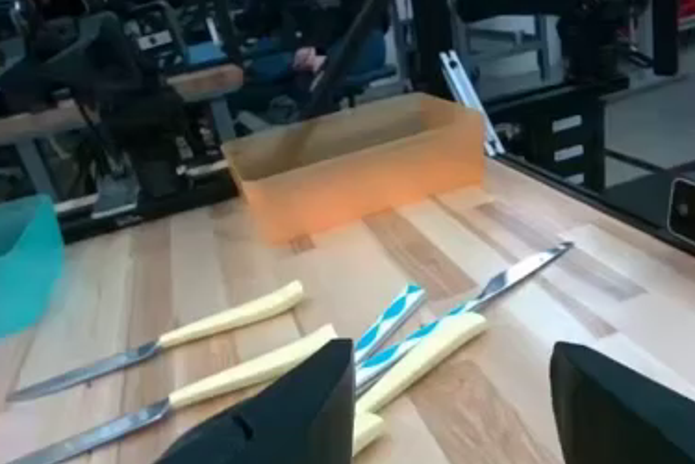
Q: Suppose this picture is shown in a mirrored, selfie-style preview. Does the teal-and-white striped handle at (414, 296) appear on the left or right side of the blade at (101, 435)?
A: left
Q: If you edit the photo so the pale yellow-handled knife at (269, 305) and the teal-and-white striped handle at (414, 296) trade places, would the teal-and-white striped handle at (414, 296) then be on the left or right of the pale yellow-handled knife at (269, 305)?
A: left
Q: If the image were cropped to keep only x >= width / 2, would the blade at (101, 435) be cut out?
A: yes
Q: Fill the blank with right or left so the sentence is incorrect for the camera view: 'The gripper is not to the ___ of the pale yellow-handled knife at (269, 305).'
A: right
Q: Suppose the image is mirrored top-to-bottom; is the blade at (101, 435) then positioned higher in it than the pale yellow-handled knife at (269, 305)?
A: yes
